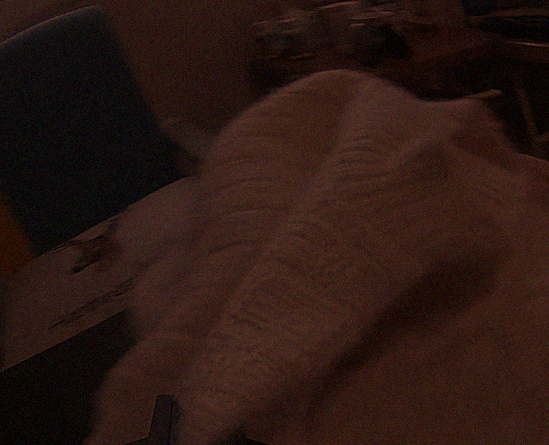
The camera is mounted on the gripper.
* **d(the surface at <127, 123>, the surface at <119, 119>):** 19 millimeters
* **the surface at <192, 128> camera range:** 904 millimeters
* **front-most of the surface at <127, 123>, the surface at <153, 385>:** The surface at <153, 385>
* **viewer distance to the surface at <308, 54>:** 1103 millimeters
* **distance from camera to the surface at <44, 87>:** 793 millimeters
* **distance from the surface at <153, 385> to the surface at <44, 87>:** 862 millimeters
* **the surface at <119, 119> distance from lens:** 874 millimeters
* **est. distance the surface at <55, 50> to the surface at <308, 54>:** 638 millimeters
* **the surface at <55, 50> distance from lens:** 793 millimeters
